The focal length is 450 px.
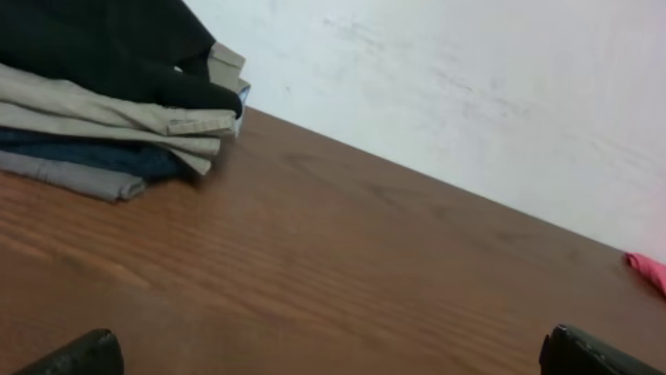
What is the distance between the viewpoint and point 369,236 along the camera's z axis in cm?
46.1

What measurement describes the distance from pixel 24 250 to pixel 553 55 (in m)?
0.603

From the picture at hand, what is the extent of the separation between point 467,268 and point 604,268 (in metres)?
0.307

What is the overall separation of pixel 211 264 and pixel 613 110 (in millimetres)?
581

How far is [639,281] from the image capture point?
2.208 ft

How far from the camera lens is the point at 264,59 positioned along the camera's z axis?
56.4 centimetres

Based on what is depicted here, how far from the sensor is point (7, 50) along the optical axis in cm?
29.9

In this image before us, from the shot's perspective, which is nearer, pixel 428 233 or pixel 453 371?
pixel 453 371

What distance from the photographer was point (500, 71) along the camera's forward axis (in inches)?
22.96

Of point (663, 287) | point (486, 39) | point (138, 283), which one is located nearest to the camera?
point (138, 283)

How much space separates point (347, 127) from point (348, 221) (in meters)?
0.186

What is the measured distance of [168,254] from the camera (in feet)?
1.074

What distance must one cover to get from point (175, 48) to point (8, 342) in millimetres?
282

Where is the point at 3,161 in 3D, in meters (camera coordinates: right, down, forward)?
(-0.237, -0.018, 0.319)

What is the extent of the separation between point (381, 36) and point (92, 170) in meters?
0.370

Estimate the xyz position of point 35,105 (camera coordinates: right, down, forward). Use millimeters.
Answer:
(-205, -56, 306)

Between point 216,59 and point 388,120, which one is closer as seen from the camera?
point 216,59

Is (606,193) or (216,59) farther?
(606,193)

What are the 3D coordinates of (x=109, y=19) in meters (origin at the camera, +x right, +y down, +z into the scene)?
(-0.180, -0.134, 0.358)

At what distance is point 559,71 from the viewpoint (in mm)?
587

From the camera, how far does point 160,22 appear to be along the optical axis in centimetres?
40.7

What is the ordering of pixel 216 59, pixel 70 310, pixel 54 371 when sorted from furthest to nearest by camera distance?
pixel 216 59 → pixel 70 310 → pixel 54 371

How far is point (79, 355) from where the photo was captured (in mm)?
79
